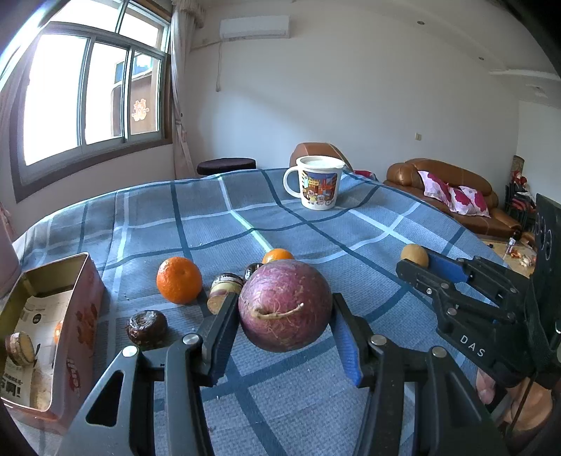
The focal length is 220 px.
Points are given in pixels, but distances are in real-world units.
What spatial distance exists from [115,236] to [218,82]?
2.528m

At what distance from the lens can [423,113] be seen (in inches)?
77.58

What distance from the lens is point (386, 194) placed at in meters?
0.399

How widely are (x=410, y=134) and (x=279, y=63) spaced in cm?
180.8

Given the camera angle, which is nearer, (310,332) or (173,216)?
(310,332)

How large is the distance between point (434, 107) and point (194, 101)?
3.084m

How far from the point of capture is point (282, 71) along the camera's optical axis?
1.881 m

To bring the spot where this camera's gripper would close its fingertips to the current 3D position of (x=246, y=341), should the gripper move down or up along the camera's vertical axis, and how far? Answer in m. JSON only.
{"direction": "down", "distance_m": 0.048}

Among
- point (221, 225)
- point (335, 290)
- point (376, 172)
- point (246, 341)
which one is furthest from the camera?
point (376, 172)

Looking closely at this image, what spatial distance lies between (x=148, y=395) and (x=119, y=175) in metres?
1.803

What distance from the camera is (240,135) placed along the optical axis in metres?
2.290

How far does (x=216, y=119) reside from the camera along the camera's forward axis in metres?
2.175

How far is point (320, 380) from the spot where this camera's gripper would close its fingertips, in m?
0.072

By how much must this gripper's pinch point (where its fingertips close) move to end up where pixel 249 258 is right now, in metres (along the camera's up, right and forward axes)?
(0.014, -0.042, 0.139)

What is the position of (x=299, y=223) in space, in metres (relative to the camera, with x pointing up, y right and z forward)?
(0.031, 0.030, 0.370)

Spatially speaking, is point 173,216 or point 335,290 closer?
point 335,290

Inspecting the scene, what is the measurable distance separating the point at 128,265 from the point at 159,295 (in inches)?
3.36

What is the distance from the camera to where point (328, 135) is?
225.3cm

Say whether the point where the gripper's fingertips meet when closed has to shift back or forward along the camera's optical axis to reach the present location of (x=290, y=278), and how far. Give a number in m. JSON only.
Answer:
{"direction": "back", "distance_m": 0.035}

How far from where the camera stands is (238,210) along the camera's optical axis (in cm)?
40.7

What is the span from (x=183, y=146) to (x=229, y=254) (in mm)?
2345

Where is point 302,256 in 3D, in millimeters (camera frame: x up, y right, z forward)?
(-19, 26, 277)

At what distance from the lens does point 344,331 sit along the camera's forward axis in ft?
0.282

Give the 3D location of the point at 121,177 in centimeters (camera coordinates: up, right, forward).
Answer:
(50.4, -126.3, 129.1)

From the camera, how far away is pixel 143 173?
5.220ft

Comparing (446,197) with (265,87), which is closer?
(446,197)

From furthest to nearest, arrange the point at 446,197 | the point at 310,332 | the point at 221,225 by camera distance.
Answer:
the point at 446,197, the point at 221,225, the point at 310,332
